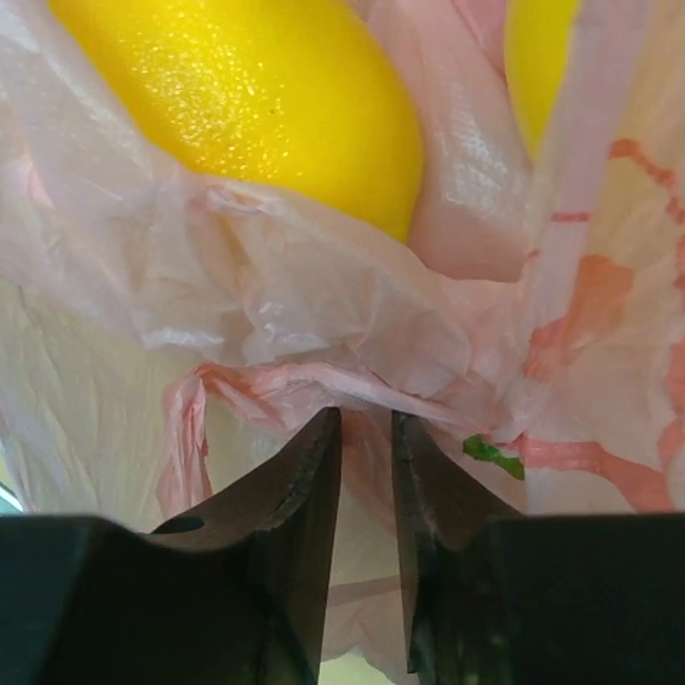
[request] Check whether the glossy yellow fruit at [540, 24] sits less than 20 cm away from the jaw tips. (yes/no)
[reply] Yes.
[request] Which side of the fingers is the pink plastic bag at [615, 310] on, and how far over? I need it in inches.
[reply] Roughly 2.7 in to the right for the pink plastic bag at [615, 310].
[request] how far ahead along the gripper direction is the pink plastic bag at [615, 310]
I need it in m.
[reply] 0.026 m in the pointing direction.
